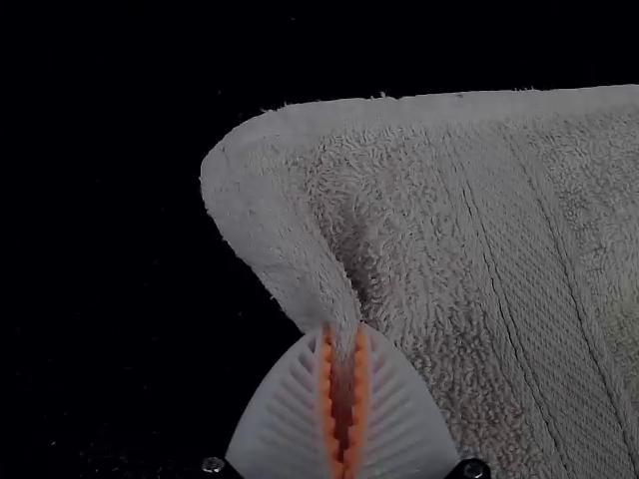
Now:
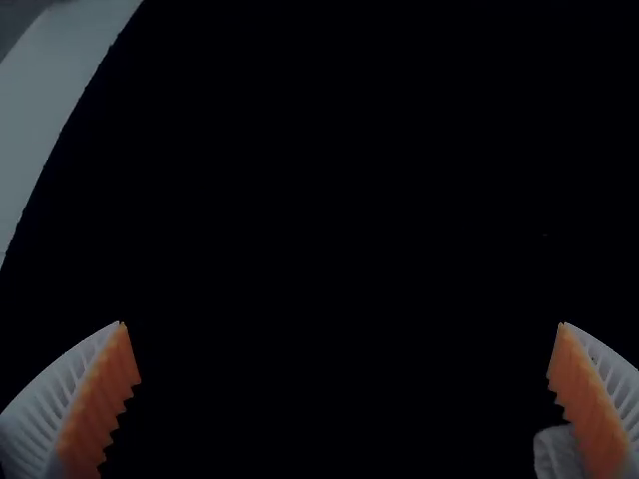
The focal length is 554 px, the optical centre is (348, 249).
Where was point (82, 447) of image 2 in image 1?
on the gripper
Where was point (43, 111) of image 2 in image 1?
out of view
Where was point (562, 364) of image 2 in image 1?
on the gripper
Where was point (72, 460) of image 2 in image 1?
on the gripper
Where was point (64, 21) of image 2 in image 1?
out of view
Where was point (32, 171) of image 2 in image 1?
out of view
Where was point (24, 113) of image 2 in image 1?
out of view
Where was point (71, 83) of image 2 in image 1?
out of view
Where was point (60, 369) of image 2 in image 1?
on the gripper
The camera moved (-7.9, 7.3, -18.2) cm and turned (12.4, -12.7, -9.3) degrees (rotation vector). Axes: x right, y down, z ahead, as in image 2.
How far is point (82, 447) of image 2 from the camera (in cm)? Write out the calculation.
Match in image 1: it moves with the camera, so can't triangulate
Estimated depth ≈ 9.1 cm
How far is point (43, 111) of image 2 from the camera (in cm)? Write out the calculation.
Match in image 1: out of view, so can't triangulate
Estimated depth ≈ 40.9 cm
